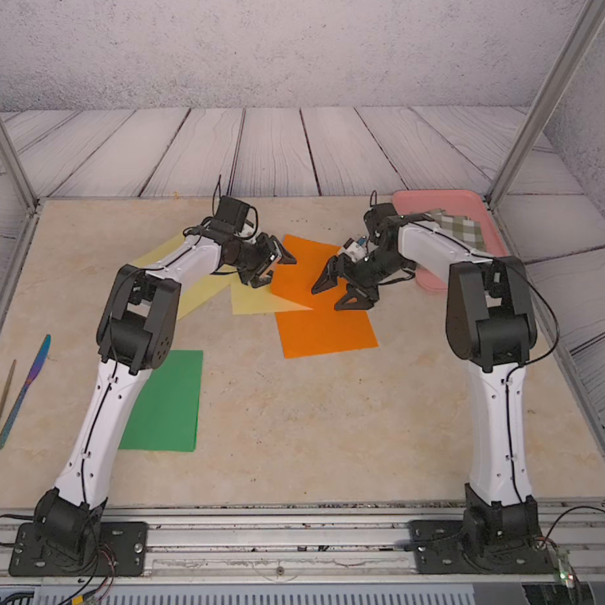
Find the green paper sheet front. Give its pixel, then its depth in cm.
(170, 388), 70.8 cm
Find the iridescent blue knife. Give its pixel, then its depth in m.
(40, 359), 0.962 m
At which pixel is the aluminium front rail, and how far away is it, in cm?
(196, 556), 74.5 cm
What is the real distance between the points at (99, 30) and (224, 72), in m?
0.256
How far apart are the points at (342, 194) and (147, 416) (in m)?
0.787
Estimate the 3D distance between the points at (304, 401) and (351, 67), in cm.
67.0
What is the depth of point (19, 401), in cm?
90.4
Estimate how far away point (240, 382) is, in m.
0.924
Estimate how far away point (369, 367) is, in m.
0.945
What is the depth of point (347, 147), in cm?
116.4
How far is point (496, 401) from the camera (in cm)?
63.1
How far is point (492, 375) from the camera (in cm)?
62.4
